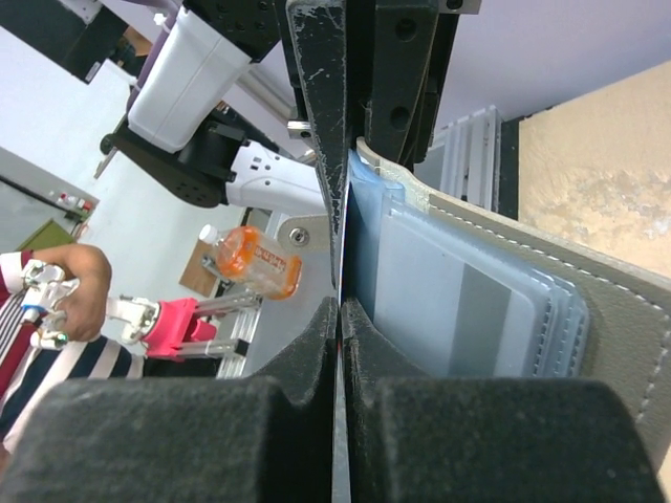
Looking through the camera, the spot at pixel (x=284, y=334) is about 779 millimetres away.
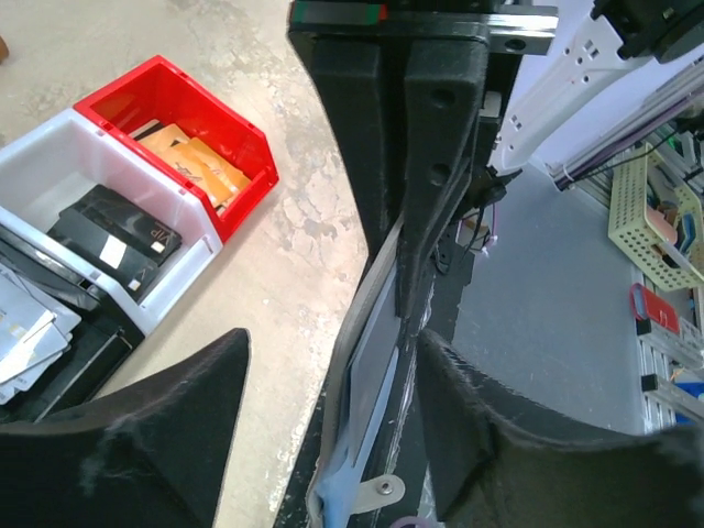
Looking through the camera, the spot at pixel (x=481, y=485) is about 77 millimetres away.
